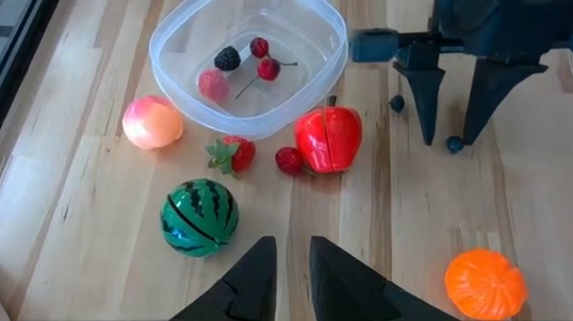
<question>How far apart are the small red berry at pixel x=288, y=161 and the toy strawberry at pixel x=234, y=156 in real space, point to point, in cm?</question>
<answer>4.7 centimetres</answer>
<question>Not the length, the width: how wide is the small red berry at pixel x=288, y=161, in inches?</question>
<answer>0.9 inches</answer>
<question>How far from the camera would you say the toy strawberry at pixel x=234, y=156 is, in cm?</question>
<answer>30.6 centimetres</answer>
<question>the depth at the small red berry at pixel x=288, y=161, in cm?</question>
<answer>30.7 centimetres</answer>
